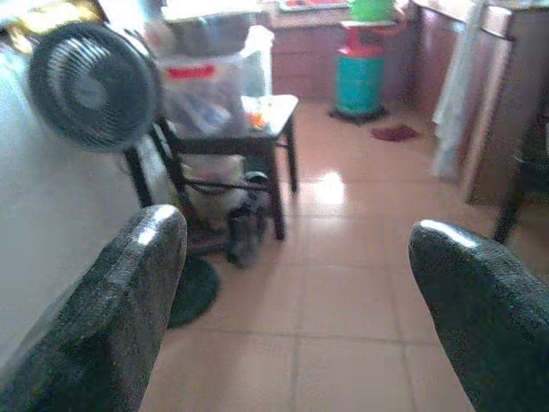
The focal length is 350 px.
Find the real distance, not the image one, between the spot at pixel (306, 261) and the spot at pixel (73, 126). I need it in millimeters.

Approximately 805 mm.

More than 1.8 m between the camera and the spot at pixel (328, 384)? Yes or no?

No.

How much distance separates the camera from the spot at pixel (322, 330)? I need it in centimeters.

Approximately 98.6 cm.

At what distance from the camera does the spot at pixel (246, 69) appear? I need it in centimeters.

Approximately 101.8 cm.

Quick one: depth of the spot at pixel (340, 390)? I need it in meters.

Approximately 0.858 m.

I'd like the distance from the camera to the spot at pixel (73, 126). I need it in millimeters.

Approximately 723 mm.

